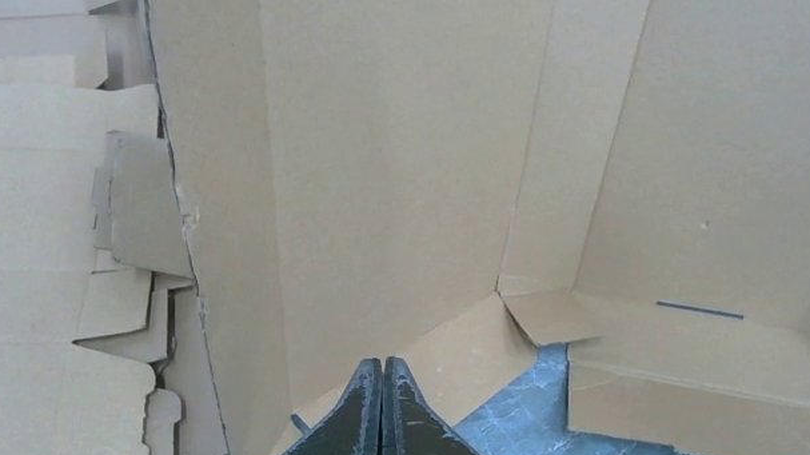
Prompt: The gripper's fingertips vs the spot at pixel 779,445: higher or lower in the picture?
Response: Higher

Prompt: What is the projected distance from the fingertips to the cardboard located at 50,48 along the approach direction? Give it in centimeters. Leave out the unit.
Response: 33.7

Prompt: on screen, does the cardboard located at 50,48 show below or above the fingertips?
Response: Above

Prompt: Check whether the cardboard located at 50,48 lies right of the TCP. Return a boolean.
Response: False

